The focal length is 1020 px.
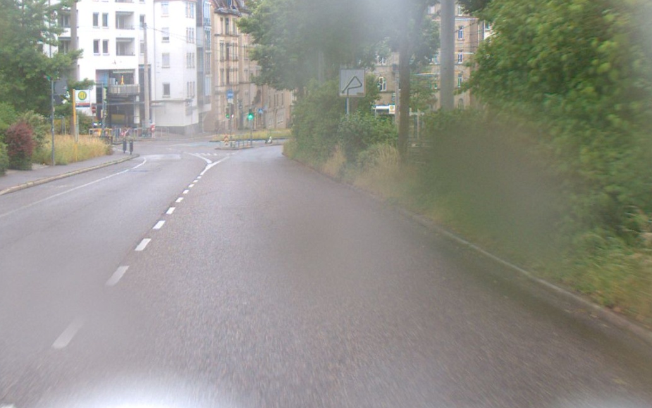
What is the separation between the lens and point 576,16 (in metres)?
9.37

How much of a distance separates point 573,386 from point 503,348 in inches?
41.4

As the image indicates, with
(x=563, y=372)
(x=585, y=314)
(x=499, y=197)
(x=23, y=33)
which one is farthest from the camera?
(x=23, y=33)

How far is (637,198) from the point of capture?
8.22 meters

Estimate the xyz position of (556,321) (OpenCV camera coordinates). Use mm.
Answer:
(1842, 893, 8432)

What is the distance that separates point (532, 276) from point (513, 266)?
3.16 ft

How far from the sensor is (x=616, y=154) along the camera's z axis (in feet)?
30.8

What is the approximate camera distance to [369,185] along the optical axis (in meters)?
24.3

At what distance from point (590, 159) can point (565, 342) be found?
7.95 ft

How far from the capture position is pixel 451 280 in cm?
1087

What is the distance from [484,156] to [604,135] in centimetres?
432

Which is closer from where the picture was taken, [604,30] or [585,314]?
[585,314]

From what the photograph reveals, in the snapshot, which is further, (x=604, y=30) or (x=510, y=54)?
(x=510, y=54)

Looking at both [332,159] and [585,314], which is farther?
[332,159]

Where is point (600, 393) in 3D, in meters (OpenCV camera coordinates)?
(1.64, 1.08, 6.36)

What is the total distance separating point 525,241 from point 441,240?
2.82 metres

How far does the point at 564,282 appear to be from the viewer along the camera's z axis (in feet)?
32.5

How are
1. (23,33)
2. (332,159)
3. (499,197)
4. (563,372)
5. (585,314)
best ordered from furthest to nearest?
(23,33) > (332,159) > (499,197) > (585,314) > (563,372)

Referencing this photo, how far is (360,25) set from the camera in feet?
104

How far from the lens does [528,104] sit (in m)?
11.5

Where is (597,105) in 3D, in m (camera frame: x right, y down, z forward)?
(2.59, -0.91, 9.95)

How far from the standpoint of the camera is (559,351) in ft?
24.4

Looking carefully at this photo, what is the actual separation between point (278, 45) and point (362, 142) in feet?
76.5
